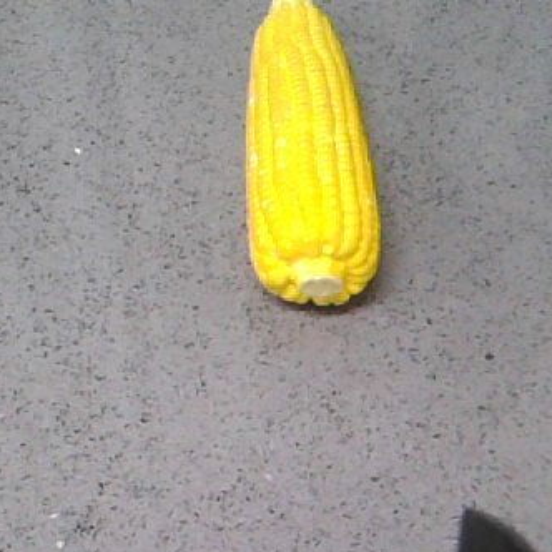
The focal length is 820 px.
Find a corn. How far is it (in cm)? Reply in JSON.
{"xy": [311, 195], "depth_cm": 30.8}
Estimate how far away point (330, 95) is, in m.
0.339
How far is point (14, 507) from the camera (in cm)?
28.9
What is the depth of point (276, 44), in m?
0.364
